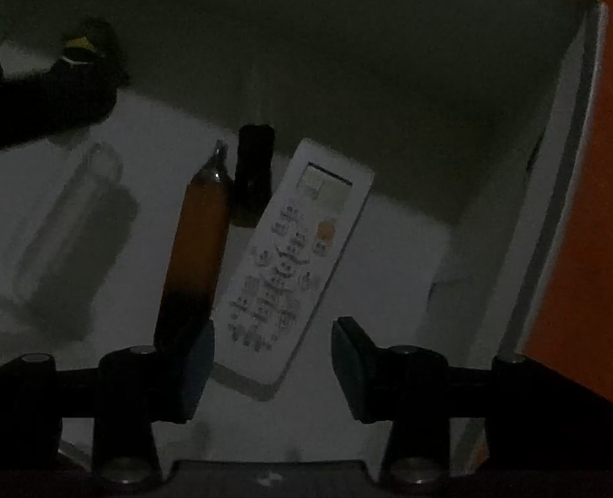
At what distance from the camera does the orange pen-like tube at <199, 237> appear?
Answer: 26.3 centimetres.
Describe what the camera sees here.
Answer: In dim light, a remote control lies on a pale surface beside an orange tube with a dark end and a short black object. A clear, elongated object is on the left, a dark object is at the top left, and an orange area is on the right. Black gripper fingers reach in from the bottom.
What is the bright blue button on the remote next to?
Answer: The button that stands out on the remote is orange, not blue, and it sits just below the display among the other buttons.
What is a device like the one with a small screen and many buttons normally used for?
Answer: It is a remote control, used to operate an appliance from a distance.
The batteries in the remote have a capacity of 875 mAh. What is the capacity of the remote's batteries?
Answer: The remote's batteries have a capacity of 875 mAh.
